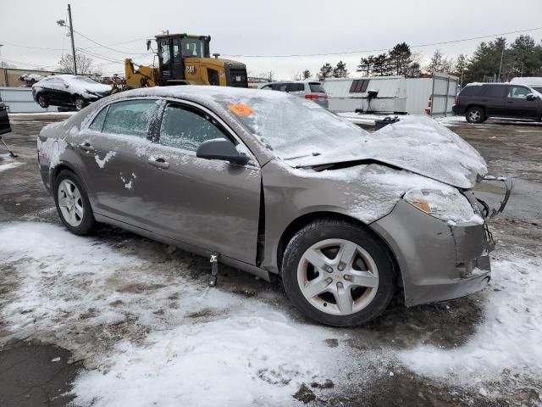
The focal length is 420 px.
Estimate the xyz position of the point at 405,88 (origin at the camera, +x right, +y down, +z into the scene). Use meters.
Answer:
(7.59, -6.49, 23.50)

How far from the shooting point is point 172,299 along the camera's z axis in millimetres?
3004

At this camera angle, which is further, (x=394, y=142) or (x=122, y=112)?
(x=122, y=112)

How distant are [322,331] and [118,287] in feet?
5.23

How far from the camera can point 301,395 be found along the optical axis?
2.09 metres

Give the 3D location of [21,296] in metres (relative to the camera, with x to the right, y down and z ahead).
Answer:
(-1.82, 0.68, 3.04)

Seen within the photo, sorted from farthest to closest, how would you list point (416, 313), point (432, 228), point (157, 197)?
point (157, 197)
point (416, 313)
point (432, 228)

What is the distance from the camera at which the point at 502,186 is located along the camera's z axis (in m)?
6.80

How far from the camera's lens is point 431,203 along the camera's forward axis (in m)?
2.36

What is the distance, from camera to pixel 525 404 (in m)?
2.04

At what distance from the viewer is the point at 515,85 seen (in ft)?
59.5

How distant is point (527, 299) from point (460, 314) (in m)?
0.57

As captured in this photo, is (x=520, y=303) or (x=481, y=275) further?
(x=520, y=303)

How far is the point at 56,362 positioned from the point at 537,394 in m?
2.58

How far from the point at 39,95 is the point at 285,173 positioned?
2241 centimetres

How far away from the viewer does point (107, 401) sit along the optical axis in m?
2.04

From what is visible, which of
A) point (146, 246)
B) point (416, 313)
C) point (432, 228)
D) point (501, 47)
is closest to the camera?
point (432, 228)

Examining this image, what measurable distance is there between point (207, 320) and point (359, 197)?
126 centimetres

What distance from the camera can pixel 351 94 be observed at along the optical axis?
25.3 meters

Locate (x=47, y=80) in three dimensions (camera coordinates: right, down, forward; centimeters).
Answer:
(-1102, -604, 2052)

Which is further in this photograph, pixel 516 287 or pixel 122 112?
pixel 122 112

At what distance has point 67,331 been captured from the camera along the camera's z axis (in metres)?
2.63

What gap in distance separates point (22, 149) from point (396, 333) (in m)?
10.1
